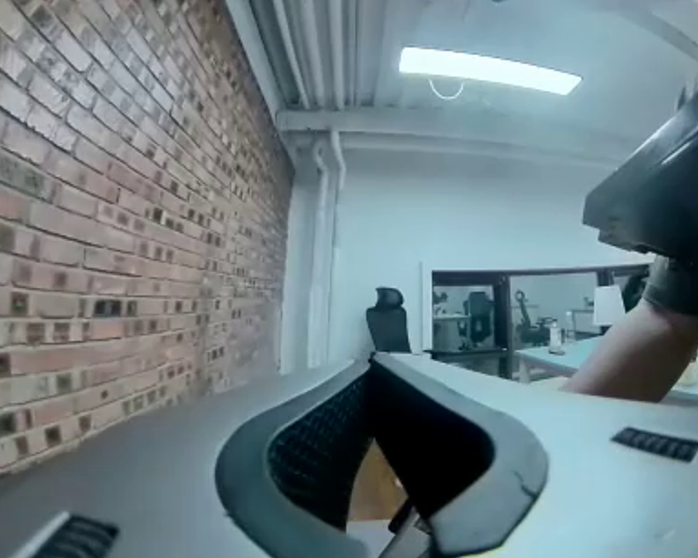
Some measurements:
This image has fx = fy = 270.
### From this vantage point, how far off is point x=409, y=272 (metres)? Digits only.
2.45

### What's the camera depth reading for point x=206, y=365 (metres)? Digits only.
1.22

### Between point x=465, y=117 and point x=246, y=272, which is further from where the shot was taken?
point x=465, y=117

### What's the depth of point x=414, y=230 in this frame (metres)? Digits only.
2.45

### What's the spatial distance between point x=407, y=281 and point x=246, y=272 (metres)? Digits only.
1.39

### Could you estimate how far point x=547, y=309 is from the camera (metres)? Digits only.
2.38

### Guess how far point x=407, y=281 is from the lens. [metres] Digits only.
2.45

